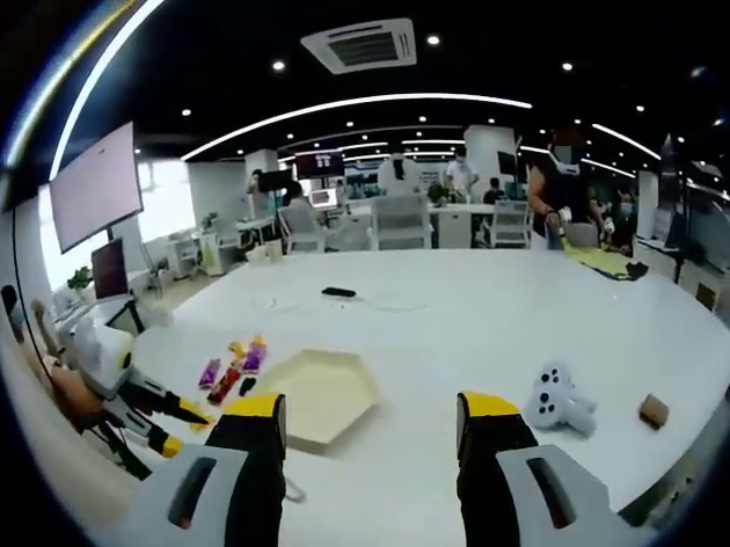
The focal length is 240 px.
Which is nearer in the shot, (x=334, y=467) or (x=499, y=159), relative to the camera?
(x=334, y=467)

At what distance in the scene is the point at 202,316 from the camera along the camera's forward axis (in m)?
0.69

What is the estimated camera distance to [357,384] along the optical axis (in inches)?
15.57

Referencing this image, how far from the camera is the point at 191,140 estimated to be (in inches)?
136.20

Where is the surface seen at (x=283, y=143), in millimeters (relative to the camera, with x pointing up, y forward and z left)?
(3207, 5178, 2013)

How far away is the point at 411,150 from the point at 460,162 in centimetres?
189.8

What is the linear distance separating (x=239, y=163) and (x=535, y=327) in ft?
23.17

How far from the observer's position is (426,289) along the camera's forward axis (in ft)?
2.46

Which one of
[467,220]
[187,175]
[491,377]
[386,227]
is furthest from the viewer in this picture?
[187,175]

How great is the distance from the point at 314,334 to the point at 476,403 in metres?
0.52

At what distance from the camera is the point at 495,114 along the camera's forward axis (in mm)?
3996

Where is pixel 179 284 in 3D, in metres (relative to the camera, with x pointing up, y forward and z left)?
(-0.167, 3.532, 3.395)

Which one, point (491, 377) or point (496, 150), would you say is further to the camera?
point (496, 150)

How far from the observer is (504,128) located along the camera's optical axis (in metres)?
4.34

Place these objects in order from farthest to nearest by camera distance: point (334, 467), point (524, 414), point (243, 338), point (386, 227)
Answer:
point (386, 227) > point (243, 338) > point (524, 414) > point (334, 467)

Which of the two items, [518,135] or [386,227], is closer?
[386,227]

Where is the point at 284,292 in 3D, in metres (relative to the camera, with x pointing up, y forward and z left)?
(-0.066, 0.825, 0.282)

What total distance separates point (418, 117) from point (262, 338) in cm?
568.5

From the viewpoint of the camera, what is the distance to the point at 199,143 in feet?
12.26

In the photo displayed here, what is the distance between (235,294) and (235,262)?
3.47 meters

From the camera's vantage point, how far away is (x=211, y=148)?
4510mm

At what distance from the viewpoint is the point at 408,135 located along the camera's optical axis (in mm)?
4994

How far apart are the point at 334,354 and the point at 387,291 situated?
0.35m
